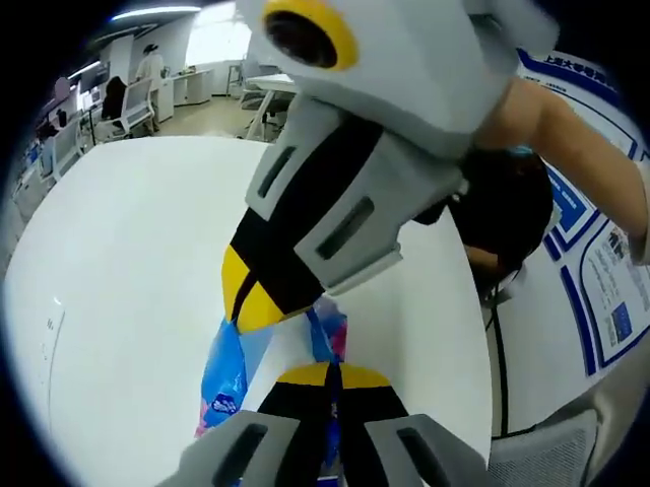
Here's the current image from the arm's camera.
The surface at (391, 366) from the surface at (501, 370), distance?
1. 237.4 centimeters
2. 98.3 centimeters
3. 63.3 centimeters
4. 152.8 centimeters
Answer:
4
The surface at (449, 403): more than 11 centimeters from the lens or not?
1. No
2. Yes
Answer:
2
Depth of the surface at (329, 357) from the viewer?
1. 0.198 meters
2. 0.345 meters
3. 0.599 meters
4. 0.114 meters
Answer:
4
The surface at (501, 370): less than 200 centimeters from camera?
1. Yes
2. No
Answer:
1
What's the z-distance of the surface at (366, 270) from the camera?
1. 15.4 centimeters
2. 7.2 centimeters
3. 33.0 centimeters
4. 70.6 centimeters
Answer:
2
